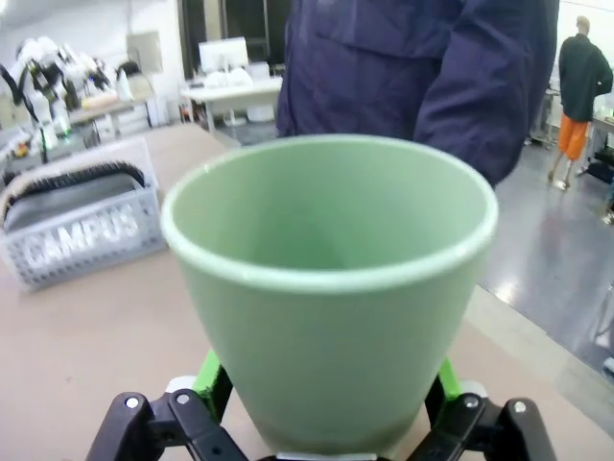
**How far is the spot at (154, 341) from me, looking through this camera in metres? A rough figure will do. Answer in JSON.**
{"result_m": 0.25}

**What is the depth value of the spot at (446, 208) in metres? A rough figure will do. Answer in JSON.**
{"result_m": 0.10}

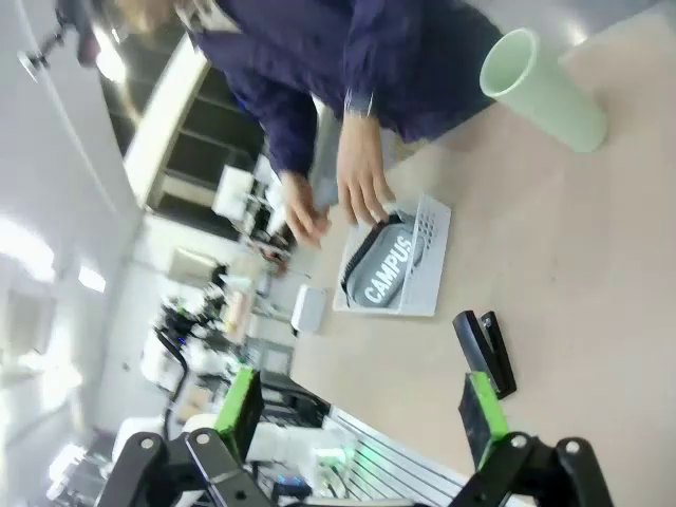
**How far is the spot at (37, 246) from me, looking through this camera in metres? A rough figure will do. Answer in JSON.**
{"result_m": 2.38}

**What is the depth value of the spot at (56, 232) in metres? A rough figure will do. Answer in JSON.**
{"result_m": 2.71}

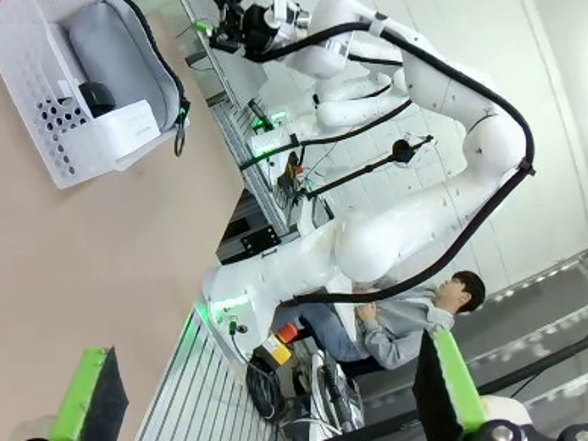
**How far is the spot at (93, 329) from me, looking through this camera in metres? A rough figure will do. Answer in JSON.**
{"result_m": 0.48}

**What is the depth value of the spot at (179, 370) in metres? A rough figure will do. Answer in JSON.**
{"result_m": 0.90}

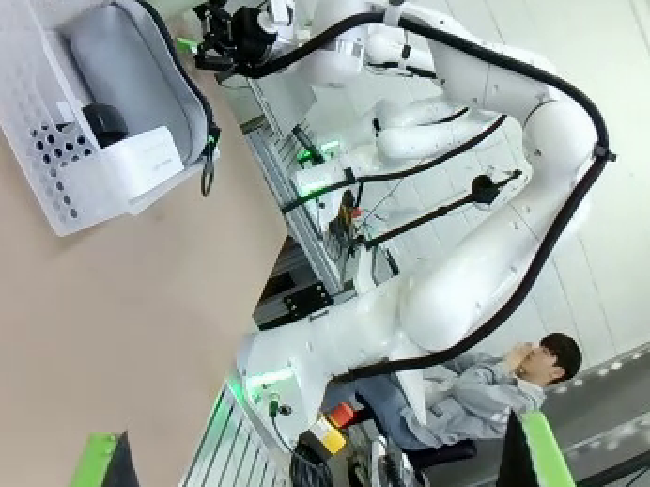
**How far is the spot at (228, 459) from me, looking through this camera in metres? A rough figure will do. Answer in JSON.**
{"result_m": 0.96}

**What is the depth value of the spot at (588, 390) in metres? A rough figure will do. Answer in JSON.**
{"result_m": 3.26}

